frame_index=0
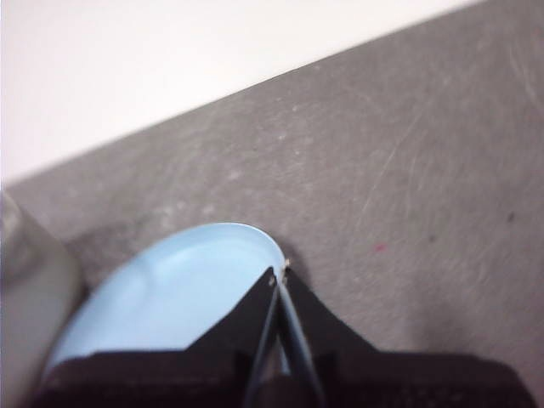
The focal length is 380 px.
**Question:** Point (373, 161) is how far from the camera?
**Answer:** 378 millimetres.

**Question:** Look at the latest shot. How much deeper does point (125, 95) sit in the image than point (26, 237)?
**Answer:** 495 millimetres.

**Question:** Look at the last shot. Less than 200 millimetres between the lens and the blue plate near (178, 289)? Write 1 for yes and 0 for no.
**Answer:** 0

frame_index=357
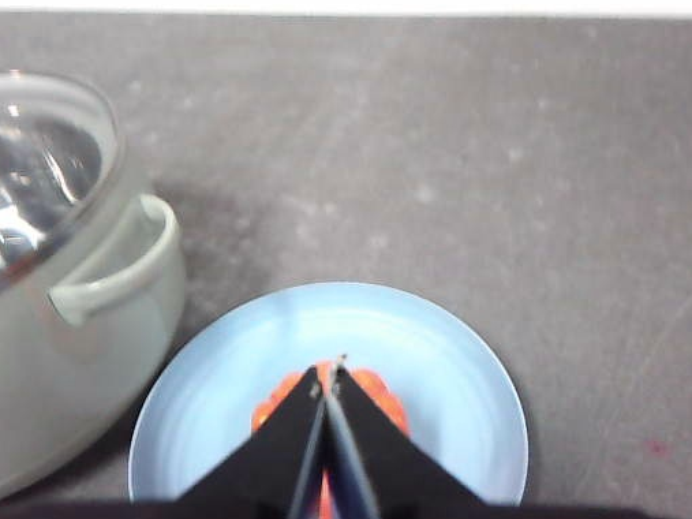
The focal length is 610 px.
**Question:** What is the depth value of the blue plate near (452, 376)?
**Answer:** 351 millimetres.

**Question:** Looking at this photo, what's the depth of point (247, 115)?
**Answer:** 596 millimetres.

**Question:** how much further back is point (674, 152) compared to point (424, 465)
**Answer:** 398 millimetres.

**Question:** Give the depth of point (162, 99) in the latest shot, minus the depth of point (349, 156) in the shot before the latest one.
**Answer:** 231 millimetres.

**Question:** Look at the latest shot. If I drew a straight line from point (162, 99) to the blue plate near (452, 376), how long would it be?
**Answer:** 443 millimetres.

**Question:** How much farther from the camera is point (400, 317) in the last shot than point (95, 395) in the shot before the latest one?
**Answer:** 322 millimetres.

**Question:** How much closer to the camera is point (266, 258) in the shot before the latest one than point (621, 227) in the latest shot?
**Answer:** 121 millimetres.

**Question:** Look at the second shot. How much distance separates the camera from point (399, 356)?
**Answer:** 367 millimetres.

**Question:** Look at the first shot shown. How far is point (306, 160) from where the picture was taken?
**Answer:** 436 millimetres.

